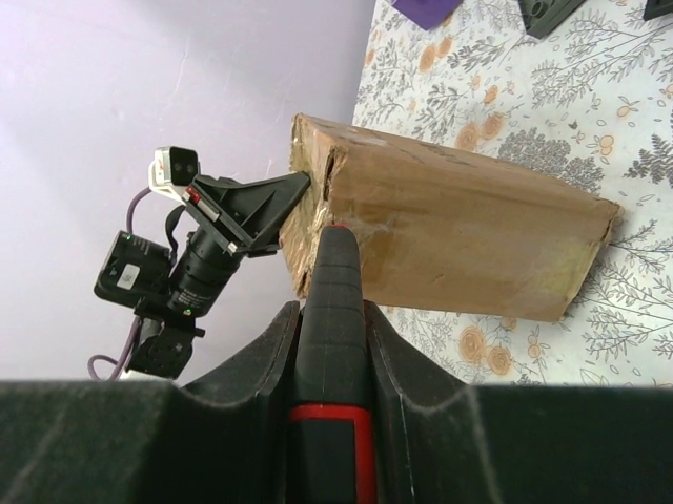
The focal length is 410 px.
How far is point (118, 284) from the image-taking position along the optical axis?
40.5 cm

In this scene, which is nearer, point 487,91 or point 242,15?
point 487,91

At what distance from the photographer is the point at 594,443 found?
31 millimetres

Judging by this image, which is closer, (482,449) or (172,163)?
(482,449)

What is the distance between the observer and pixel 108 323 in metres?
0.771

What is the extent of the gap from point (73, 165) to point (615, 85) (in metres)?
0.772

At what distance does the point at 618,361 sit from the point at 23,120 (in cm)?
85.5

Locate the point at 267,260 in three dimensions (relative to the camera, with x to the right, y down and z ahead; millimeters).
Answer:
(-144, 9, 859)

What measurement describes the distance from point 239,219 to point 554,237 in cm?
26.7

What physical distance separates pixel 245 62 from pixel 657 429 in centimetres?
85.4

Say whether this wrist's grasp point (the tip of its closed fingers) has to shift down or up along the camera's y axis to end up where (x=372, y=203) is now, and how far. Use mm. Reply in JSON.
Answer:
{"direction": "up", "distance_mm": 49}

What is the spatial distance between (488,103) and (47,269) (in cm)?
75.0

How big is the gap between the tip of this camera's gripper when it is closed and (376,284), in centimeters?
11.4

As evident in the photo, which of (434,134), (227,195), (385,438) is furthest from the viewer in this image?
(434,134)

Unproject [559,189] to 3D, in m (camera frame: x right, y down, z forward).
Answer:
(0.161, -0.048, 0.296)

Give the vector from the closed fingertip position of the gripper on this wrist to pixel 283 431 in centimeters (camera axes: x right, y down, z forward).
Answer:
(-1.0, 1.9, -6.0)

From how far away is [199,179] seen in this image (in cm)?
40.5

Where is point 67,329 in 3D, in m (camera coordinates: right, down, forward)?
(-0.492, 0.133, 0.748)

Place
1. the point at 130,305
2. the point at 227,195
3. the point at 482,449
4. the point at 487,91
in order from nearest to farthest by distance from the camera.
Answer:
the point at 482,449, the point at 227,195, the point at 130,305, the point at 487,91

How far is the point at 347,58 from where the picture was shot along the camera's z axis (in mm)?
840

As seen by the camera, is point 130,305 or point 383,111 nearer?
point 130,305

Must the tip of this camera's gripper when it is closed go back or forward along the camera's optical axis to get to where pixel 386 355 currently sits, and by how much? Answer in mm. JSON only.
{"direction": "back", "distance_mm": 55}

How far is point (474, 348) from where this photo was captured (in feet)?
1.421

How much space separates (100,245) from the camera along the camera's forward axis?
0.742 metres

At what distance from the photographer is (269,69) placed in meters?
0.790

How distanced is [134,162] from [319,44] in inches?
16.59

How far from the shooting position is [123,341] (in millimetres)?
788
